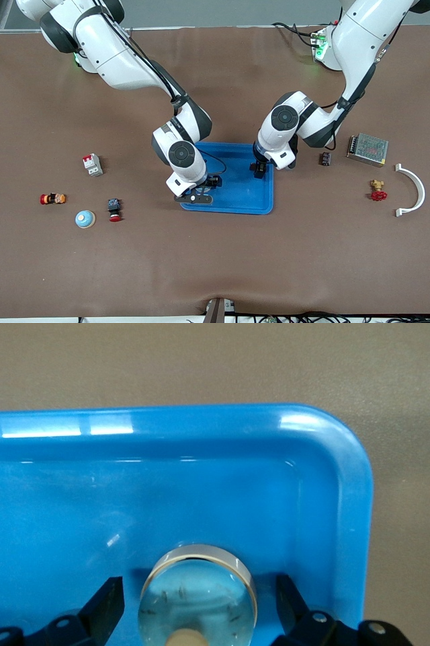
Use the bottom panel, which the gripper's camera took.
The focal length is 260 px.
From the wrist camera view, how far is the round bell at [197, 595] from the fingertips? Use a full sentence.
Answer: The round bell at [197, 595] lies roughly 5.0 centimetres from the fingertips.
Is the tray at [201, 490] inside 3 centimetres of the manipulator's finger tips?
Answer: No.
